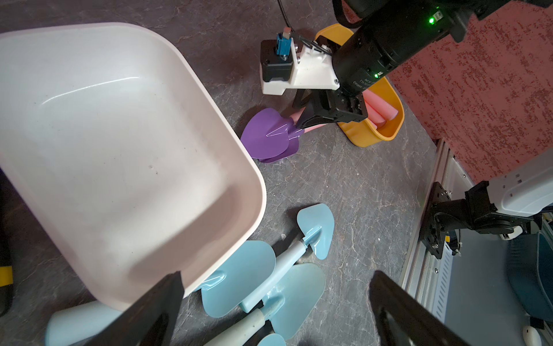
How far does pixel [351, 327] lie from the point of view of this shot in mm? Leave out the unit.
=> 296
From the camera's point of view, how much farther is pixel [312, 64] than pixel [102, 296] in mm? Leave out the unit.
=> 84
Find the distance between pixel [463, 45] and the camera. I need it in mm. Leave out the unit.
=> 524
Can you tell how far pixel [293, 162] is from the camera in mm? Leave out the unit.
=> 335
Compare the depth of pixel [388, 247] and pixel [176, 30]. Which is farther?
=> pixel [388, 247]
